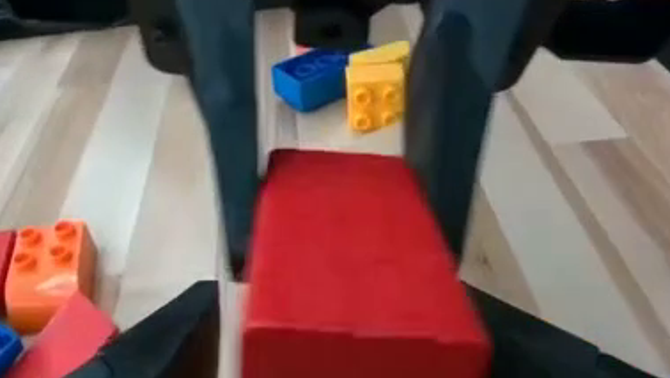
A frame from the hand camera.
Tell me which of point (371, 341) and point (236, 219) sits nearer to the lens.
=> Point (371, 341).
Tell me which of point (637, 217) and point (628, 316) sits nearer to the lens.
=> Point (628, 316).
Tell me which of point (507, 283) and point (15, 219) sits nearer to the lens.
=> Point (507, 283).
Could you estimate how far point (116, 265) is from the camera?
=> About 10.4 inches.
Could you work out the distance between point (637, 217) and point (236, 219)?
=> About 9.3 inches.
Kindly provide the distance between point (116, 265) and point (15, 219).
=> About 3.0 inches.
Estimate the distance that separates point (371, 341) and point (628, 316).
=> About 8.0 inches.
